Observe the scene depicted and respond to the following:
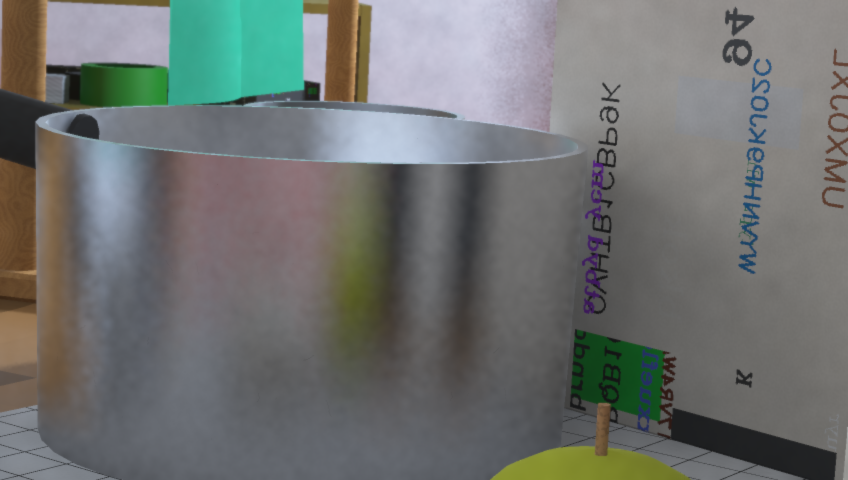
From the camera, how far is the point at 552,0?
342.3 cm

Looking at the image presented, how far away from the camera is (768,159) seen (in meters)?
0.571

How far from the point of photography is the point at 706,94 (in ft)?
1.927

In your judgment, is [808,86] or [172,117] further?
[172,117]

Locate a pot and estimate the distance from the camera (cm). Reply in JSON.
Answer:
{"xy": [298, 289], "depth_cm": 50.6}

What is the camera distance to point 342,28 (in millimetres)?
1145

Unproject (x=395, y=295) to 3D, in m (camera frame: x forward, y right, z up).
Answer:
(0.511, -0.008, -0.015)

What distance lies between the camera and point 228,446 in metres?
0.515

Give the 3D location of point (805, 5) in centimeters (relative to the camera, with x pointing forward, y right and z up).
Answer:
(55.7, 11.3, 7.0)

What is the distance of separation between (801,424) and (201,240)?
0.193m

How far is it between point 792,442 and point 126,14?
2.835m

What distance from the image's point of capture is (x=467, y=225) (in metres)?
0.517

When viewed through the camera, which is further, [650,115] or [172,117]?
[172,117]

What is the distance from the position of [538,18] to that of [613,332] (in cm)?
283.8

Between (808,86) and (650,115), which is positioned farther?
(650,115)

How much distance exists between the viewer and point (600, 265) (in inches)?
24.62

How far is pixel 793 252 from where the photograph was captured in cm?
56.6

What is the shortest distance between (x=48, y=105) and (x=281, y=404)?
157 mm
